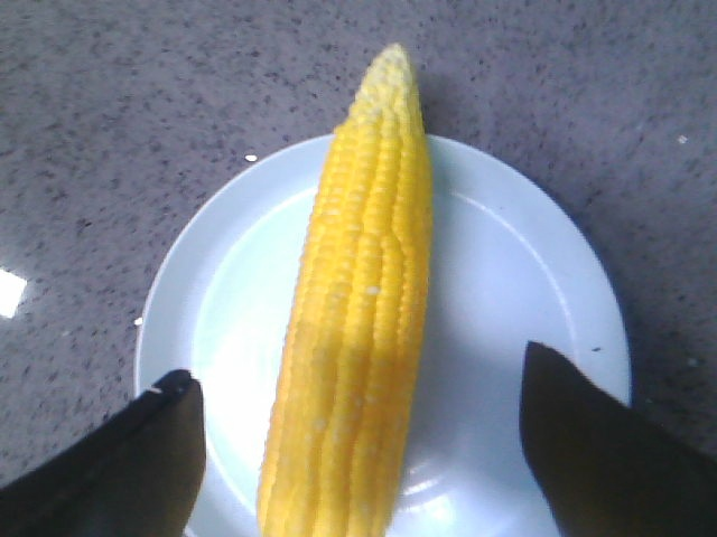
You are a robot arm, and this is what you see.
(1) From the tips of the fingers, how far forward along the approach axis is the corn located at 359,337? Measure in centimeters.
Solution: 5.6 centimeters
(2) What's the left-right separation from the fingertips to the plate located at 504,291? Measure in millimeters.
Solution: 54 millimeters right
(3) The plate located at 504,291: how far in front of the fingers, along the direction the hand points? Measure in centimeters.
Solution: 9.8 centimeters
